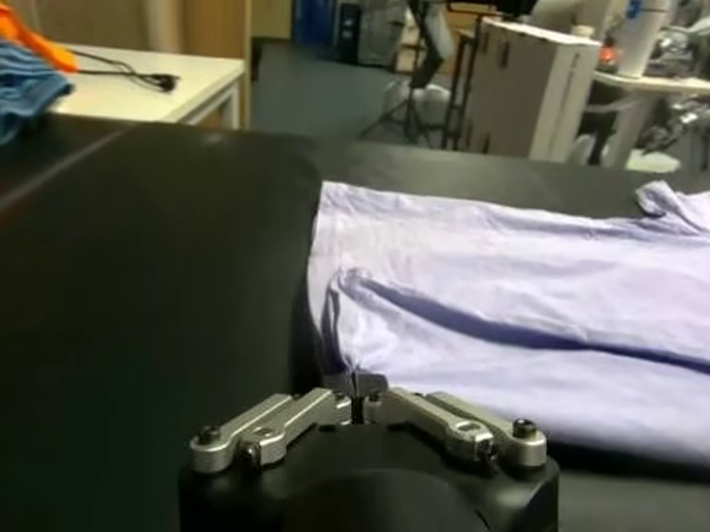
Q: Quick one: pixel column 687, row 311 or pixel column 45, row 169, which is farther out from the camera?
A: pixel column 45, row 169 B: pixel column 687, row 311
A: A
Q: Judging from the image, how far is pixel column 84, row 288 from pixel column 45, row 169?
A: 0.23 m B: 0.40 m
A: A
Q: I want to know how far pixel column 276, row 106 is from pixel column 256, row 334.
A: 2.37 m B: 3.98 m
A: B
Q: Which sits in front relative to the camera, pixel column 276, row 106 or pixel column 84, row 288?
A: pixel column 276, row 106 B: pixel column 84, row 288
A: B
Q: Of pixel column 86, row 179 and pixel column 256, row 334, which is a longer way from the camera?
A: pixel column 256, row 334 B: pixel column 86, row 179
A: B
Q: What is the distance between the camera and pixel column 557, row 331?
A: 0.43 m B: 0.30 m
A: B
